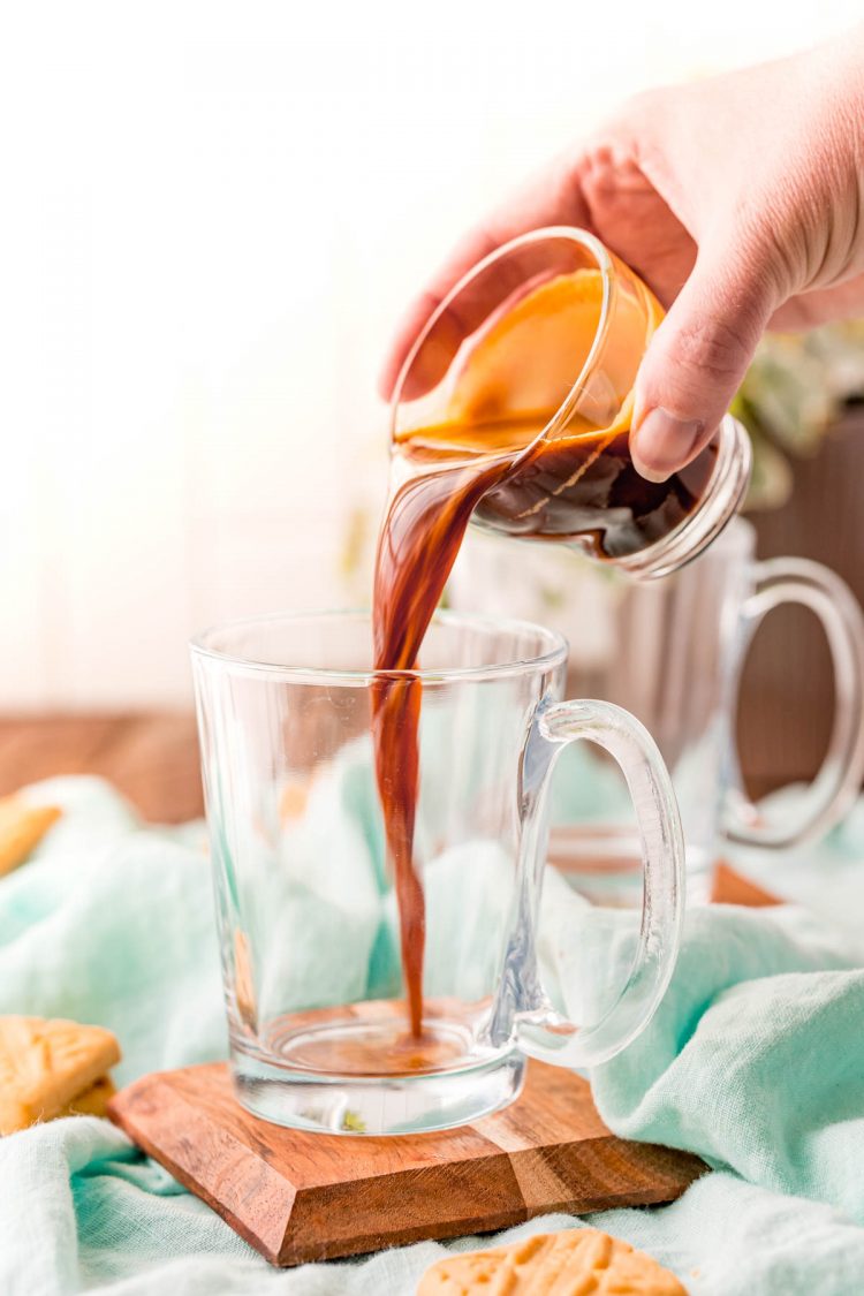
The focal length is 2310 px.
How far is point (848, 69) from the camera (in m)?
0.510
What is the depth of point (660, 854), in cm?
47.7
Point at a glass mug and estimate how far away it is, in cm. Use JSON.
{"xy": [460, 858], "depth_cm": 50.3}
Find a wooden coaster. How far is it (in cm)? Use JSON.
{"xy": [394, 1171], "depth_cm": 47.5}
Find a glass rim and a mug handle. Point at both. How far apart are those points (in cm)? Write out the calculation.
Glass rim: pixel (371, 673), depth ≈ 47.6 cm
Mug handle: pixel (656, 881), depth ≈ 47.9 cm
Offset across the image ≈ 7.3 cm
Depth offset = 47.9 - 47.6 = 0.3 cm
Total distance = √(offset across the image² + depth offset²) = √(7.3² + 0.3²) = 7.3 cm
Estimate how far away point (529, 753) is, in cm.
49.3
